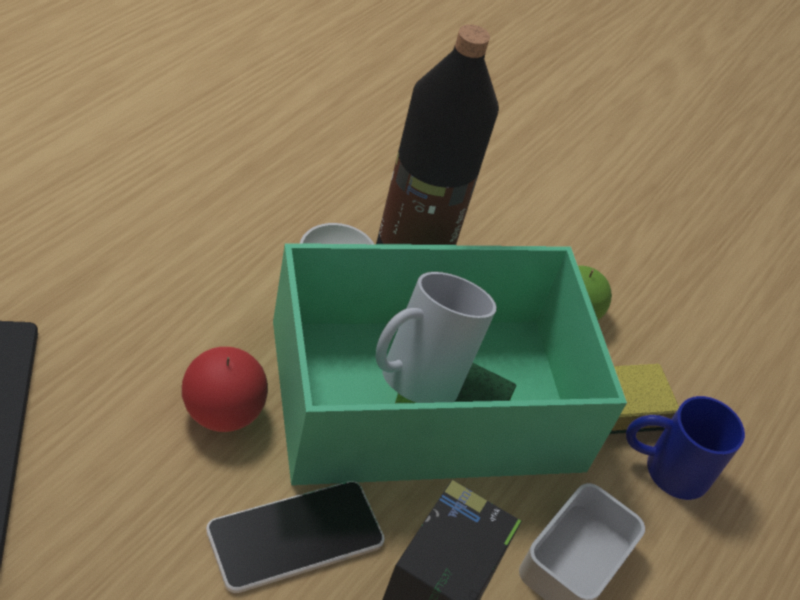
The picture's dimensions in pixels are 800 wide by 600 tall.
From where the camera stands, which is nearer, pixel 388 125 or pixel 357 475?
pixel 357 475

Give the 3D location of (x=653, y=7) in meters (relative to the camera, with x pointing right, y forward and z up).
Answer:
(0.401, 1.709, 0.463)

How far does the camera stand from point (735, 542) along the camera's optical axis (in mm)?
1066

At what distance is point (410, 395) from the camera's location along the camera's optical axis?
3.340 ft

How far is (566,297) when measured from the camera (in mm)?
1123

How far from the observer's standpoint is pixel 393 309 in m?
1.150

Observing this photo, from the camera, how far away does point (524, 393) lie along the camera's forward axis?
113.7 centimetres

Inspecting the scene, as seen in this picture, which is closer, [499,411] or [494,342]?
[499,411]

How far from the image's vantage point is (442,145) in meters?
1.058

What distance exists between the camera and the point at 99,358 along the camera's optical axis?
107.1cm

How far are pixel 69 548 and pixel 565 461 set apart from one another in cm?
47.1

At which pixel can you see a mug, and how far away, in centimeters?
(682, 455), 104.8 centimeters

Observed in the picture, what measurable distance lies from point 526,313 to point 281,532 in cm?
38.3

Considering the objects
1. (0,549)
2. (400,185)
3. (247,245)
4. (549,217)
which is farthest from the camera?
(549,217)

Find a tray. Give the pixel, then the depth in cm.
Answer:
(581,546), 102.7 cm

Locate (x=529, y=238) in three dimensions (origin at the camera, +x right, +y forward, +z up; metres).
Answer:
(0.156, 1.301, 0.074)

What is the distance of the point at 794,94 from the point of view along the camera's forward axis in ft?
5.308

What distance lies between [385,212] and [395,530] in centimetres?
35.3

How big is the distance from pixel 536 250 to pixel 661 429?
233mm
